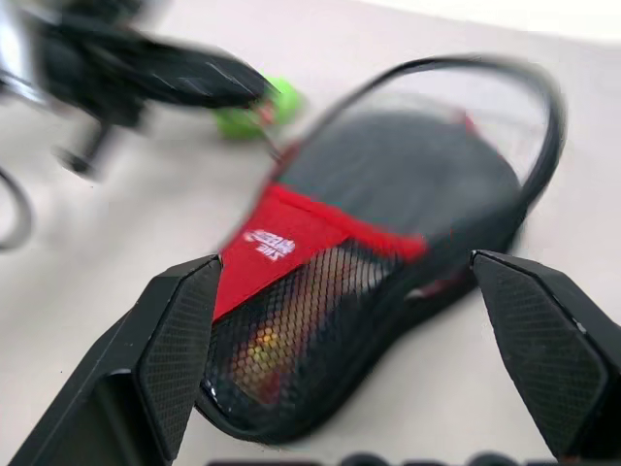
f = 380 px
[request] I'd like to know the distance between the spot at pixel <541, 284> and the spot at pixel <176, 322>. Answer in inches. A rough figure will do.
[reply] roughly 3 in
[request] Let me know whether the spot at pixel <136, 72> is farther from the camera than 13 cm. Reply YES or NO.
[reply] YES
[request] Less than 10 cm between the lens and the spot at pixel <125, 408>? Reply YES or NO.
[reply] YES
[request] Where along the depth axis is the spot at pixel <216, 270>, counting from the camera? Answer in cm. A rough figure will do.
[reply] The spot at pixel <216, 270> sits about 10 cm away.
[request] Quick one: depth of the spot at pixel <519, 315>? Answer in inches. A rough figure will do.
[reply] 3 in.
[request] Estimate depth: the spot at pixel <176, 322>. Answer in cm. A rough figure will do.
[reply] Maybe 7 cm.
